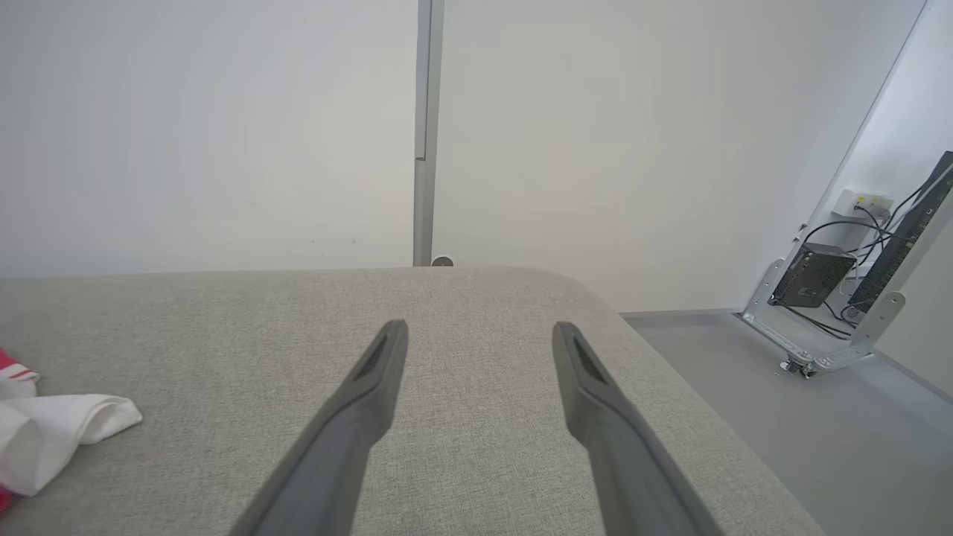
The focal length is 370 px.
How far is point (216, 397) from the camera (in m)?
0.233
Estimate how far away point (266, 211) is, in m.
0.561
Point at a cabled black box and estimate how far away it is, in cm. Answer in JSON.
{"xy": [811, 276], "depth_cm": 123.4}
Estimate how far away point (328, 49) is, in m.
0.477
